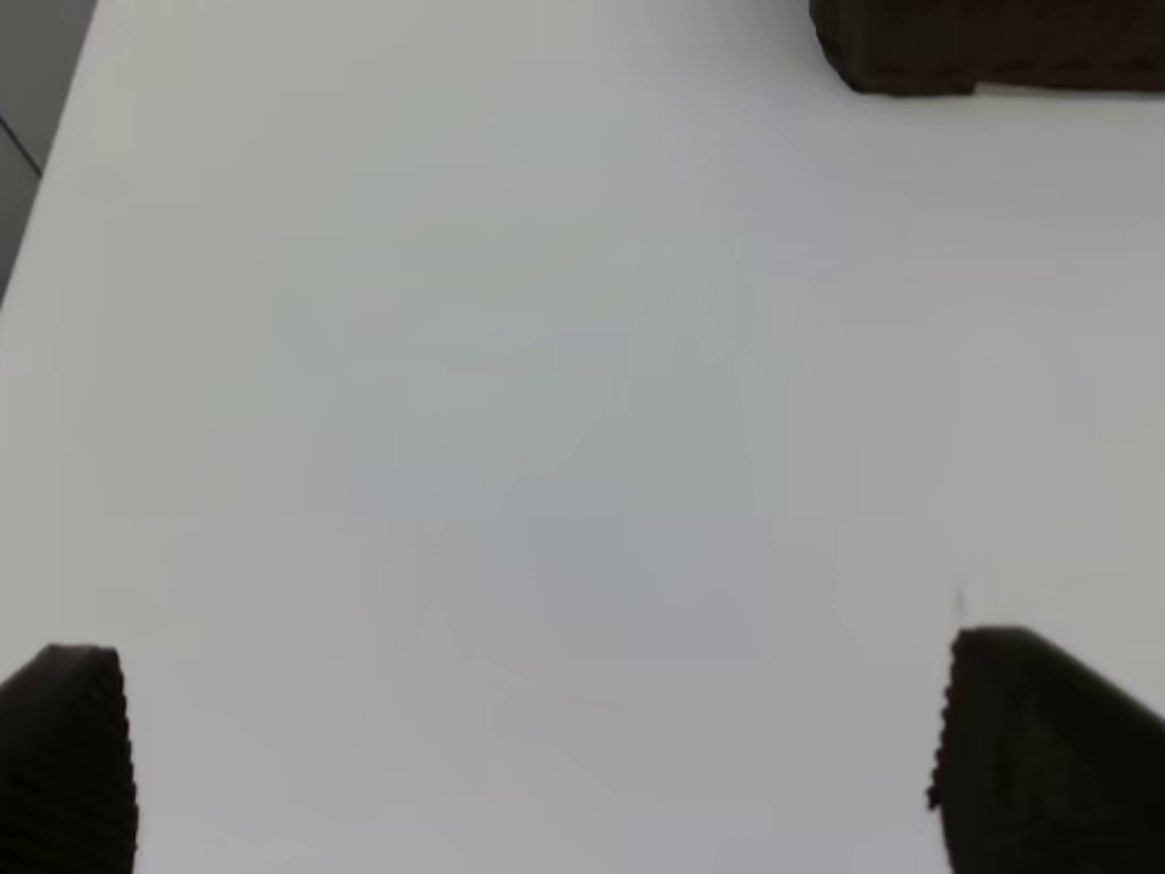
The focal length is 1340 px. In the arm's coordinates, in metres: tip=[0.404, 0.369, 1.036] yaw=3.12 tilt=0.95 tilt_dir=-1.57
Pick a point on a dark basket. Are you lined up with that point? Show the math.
Dark basket: at (977, 7)
Going straight down, the gripper lands: below the image
Offset right in the image ≈ 0.152 m
Offset up in the image ≈ 0.292 m
Image right, in the arm's axes = (cos(yaw), sin(yaw)) = (cos(3.12), sin(3.12)) = (-1.000, 0.022)
Image up, in the arm's axes = (-sin(yaw), cos(yaw)) = (-0.022, -1.000)
Move = offset right × image right + offset up × image up = 0.152 × (-1.000, 0.022) + 0.292 × (-0.022, -1.000) = (-0.158, -0.289) m
Target = tip + move = (0.404, 0.369) + (-0.158, -0.289) = (0.246, 0.080) m
Length of the move = √((-0.158)² + (-0.289)²) = 0.329 m
Lined up (within 0.02 m)? 0.329 ≥ 0.02, so no
